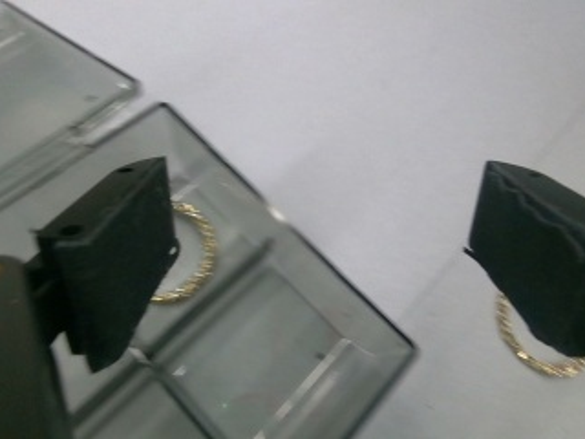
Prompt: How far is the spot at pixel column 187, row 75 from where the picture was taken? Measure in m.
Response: It's 0.204 meters away.

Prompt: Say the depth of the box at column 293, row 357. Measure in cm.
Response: The depth is 15.5 centimeters.

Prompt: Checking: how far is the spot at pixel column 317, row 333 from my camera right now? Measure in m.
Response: The depth is 0.160 meters.

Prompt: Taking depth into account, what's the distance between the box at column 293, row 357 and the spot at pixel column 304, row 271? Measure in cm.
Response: Somewhere around 3.5 centimeters.

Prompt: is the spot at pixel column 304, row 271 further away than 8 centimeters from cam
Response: Yes.

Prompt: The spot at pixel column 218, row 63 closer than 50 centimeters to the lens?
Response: Yes.

